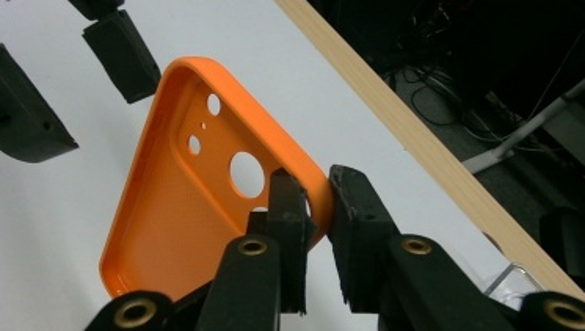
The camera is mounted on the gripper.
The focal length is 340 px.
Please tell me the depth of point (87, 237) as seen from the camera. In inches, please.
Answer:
The depth is 9.8 in.
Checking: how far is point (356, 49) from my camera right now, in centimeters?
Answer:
173.0 cm.
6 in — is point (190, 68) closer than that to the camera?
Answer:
Yes
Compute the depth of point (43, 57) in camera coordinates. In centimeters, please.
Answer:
It's about 33.5 cm away.
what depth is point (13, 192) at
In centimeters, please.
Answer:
25.1 cm from the camera.
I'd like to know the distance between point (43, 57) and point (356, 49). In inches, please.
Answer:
Looks like 62.2 in.
